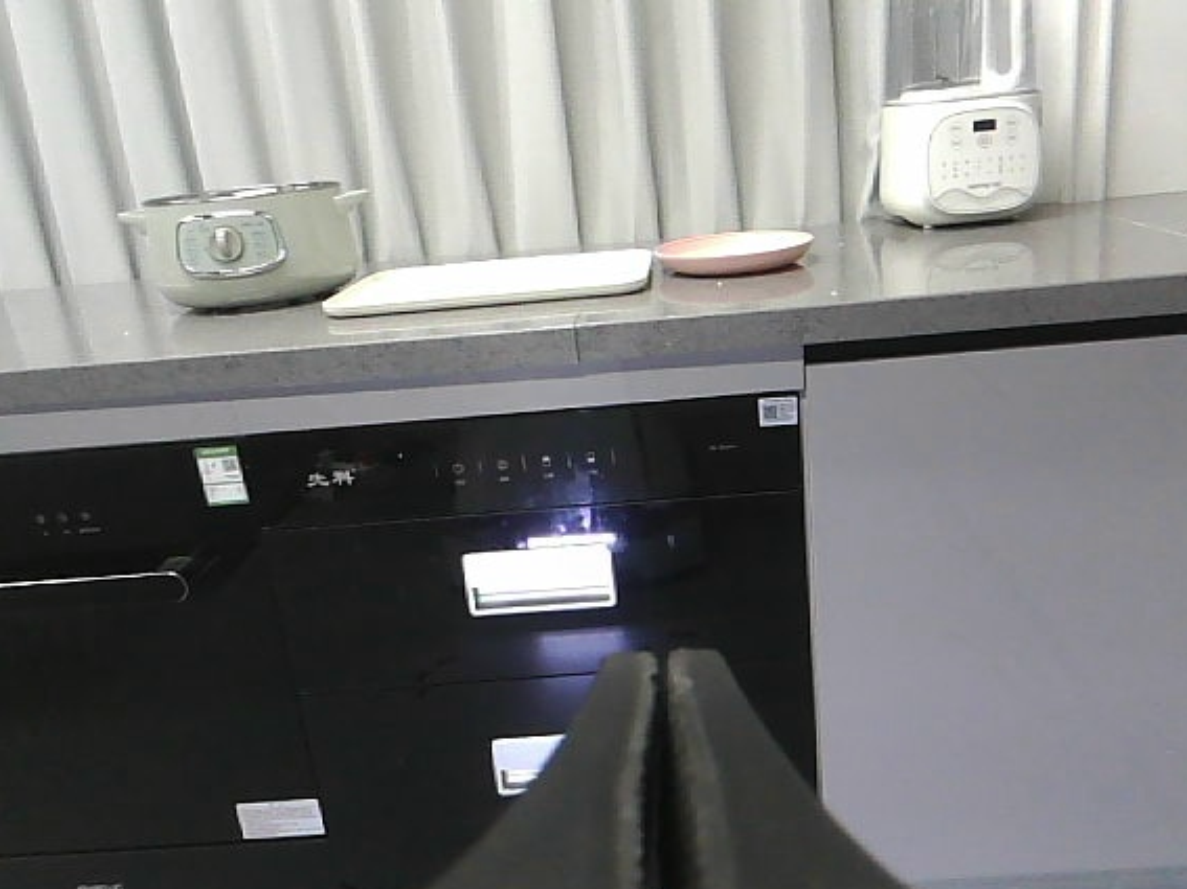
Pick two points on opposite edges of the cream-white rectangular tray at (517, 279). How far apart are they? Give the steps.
Actual size ~ 38.0 cm
Opposite edges: (334, 295), (649, 269)
Apparent size = sqrt((649 - 334)**2 + (295 - 269)**2) = 316 px
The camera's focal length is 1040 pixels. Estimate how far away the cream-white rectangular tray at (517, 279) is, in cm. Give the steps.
Distance = focal length * actual size / apparent size = 1040 * 38.0 / 316 = 125.1 cm
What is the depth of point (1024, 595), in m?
1.141
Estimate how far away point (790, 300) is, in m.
1.066
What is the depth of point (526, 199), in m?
1.620
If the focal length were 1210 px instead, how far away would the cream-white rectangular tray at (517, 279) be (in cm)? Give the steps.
Distance = focal length * actual size / apparent size = 1210 * 38.0 / 316 = 145.5 cm
